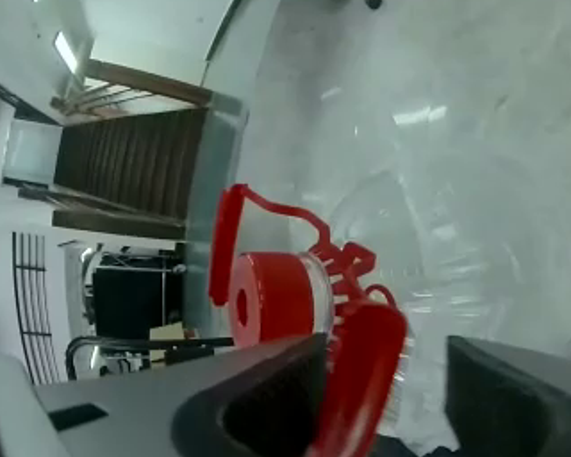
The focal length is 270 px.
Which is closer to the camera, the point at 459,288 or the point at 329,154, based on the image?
the point at 459,288

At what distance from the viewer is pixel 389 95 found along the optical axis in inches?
29.90

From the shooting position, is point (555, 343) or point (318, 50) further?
point (318, 50)

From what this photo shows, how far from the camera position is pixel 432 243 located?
23.54 inches

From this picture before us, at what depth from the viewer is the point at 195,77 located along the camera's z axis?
14.613ft

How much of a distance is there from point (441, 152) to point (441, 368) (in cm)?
55.2

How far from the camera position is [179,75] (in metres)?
4.360

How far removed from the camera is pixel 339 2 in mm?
1098

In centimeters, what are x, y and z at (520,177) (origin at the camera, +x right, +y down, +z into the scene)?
(45.8, -10.0, 39.1)

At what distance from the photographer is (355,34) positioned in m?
0.959

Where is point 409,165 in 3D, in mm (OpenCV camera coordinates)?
(334, -177, 676)

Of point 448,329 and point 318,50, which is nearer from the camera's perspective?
point 448,329

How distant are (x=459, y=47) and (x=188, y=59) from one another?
16.212 ft

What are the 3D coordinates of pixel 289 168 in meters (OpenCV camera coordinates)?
(0.014, -0.270, 1.238)

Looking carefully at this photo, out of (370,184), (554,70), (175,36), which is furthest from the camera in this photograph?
(175,36)

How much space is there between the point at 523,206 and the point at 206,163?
7.074ft

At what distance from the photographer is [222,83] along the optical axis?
7.349 feet

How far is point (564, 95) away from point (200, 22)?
4.226m

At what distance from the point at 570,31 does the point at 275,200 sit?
1.183 meters

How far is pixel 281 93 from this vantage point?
1157mm

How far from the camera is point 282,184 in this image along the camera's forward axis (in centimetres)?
124.3

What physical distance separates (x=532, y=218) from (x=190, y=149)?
3.024 meters

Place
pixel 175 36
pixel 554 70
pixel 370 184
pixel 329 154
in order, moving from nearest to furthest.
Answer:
pixel 554 70
pixel 370 184
pixel 329 154
pixel 175 36
